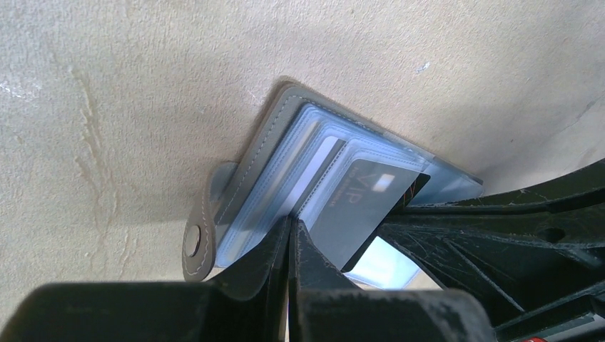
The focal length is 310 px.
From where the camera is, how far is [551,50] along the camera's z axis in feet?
0.527

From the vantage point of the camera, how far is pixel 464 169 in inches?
7.66

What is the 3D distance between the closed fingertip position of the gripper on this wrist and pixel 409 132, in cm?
7.7

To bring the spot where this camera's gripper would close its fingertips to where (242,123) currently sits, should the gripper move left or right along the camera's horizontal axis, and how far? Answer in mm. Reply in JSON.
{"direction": "left", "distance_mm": 18}

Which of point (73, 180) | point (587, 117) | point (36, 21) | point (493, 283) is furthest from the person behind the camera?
point (587, 117)

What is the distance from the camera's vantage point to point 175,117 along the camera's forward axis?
4.41 inches

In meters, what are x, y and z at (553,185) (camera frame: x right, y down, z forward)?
(0.121, 0.006, 0.149)

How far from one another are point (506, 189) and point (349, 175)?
15.6 cm

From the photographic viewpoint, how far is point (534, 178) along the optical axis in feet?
0.772

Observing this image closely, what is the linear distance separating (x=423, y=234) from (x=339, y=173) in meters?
0.061

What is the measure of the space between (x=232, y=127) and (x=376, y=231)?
0.105 m

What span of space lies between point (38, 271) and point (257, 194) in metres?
0.098

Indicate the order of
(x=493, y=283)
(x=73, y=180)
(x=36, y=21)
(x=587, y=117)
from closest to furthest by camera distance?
1. (x=36, y=21)
2. (x=73, y=180)
3. (x=493, y=283)
4. (x=587, y=117)

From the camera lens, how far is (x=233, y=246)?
0.492ft

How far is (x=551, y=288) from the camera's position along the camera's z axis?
5.38 inches

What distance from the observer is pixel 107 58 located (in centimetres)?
9.4

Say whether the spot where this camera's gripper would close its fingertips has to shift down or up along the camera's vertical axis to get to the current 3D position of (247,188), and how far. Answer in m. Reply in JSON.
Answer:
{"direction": "up", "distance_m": 0.018}

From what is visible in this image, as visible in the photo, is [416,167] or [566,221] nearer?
[566,221]

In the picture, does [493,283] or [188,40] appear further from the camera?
[493,283]

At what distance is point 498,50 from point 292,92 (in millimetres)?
107

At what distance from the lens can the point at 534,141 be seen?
0.672 feet

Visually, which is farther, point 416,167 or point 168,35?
point 416,167

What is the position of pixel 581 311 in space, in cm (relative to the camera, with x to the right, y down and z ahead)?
(11.5, 5.8, 12.7)

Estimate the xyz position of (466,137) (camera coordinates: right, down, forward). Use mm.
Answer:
(92, -21, 177)

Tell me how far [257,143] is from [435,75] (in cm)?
8.9

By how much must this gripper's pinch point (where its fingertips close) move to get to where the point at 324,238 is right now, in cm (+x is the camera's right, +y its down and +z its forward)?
(1.7, 1.1, 1.8)

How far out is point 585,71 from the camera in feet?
0.593
